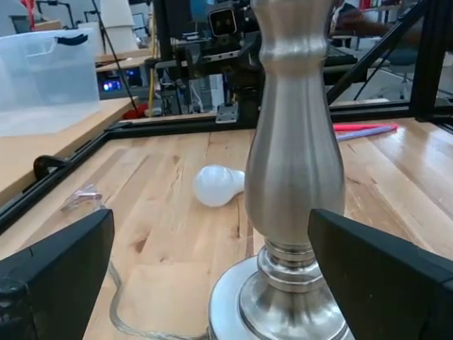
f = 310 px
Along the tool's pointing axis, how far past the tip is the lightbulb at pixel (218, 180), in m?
roughly 0.291 meters

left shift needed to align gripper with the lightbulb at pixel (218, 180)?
nope

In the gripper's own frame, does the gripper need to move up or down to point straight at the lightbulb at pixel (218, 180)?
down

